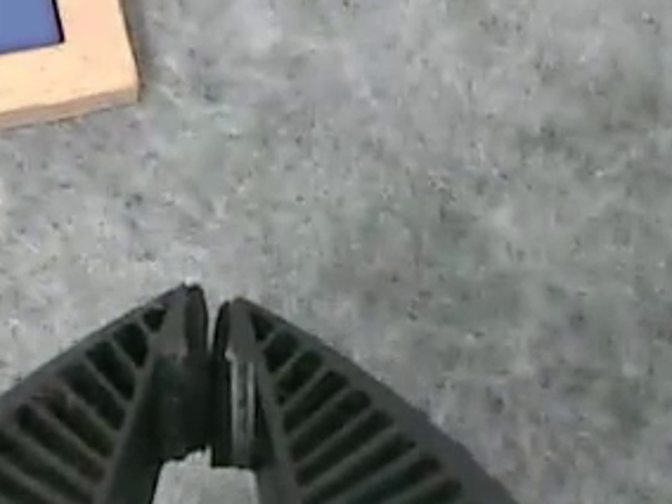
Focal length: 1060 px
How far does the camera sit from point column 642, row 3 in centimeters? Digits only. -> 20
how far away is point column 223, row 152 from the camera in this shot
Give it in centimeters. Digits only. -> 18
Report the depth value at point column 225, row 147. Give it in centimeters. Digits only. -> 18
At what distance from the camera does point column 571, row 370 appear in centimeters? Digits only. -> 19
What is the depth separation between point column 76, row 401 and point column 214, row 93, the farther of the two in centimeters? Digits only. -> 7
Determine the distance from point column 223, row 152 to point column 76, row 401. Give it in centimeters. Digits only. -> 8
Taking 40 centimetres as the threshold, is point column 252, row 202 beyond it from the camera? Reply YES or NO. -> NO
